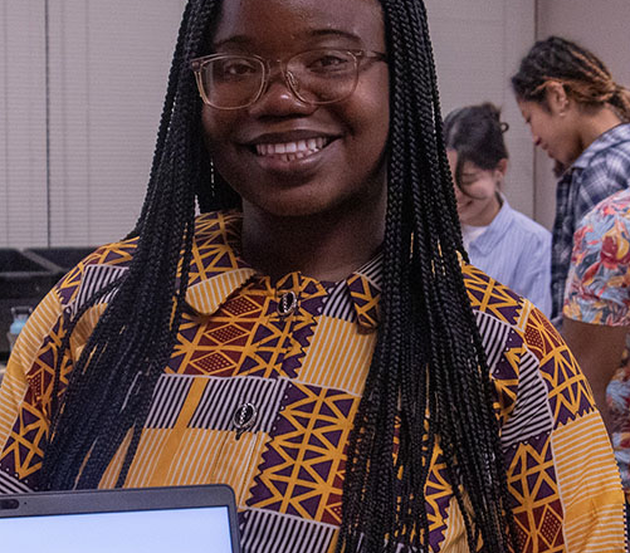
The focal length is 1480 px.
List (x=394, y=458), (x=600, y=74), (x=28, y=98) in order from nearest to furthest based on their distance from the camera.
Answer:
(x=394, y=458) < (x=600, y=74) < (x=28, y=98)

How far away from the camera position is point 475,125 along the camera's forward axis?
4651 millimetres

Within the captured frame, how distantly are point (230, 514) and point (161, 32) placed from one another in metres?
6.34

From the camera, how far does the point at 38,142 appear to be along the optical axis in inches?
273

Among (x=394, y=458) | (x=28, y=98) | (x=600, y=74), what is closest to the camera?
(x=394, y=458)

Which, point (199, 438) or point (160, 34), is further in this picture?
point (160, 34)

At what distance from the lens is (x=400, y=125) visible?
1.20m

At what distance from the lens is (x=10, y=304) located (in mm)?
6212

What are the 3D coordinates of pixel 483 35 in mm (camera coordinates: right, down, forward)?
(882, -1259, 7879)

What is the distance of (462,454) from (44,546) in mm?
329

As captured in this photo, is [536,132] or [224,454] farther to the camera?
[536,132]

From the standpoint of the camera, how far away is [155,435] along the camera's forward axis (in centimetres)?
117

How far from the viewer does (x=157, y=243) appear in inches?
48.6

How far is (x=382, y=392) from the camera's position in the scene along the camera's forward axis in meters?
1.14

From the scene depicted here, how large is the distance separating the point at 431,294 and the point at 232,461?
0.20 metres

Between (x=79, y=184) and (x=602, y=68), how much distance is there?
3233 millimetres

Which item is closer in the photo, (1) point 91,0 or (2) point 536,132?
(2) point 536,132

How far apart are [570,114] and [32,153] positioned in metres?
3.23

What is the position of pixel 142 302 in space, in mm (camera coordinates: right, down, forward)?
(-140, 21, 1199)

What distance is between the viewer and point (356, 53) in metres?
1.16

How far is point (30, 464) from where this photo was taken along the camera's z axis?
119cm

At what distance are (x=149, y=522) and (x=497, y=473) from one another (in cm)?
28

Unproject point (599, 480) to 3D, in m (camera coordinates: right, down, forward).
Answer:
(0.22, 0.16, 1.15)
